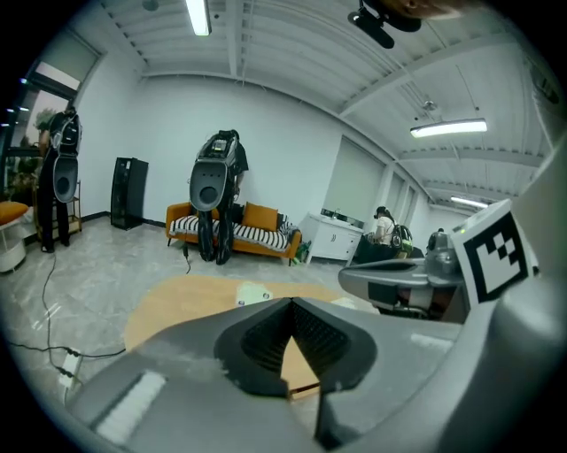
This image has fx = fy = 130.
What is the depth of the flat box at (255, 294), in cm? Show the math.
Physical span ≈ 15.8 cm
Endpoints: (236, 294), (272, 294)
Span in pixels = 272 - 236 = 36 px
Depth = focal length · physical span / span in pixels = 130 · 15.8 / 36 = 57.1 cm
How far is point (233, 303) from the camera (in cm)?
47.2
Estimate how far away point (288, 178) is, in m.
2.074
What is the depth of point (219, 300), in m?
0.461
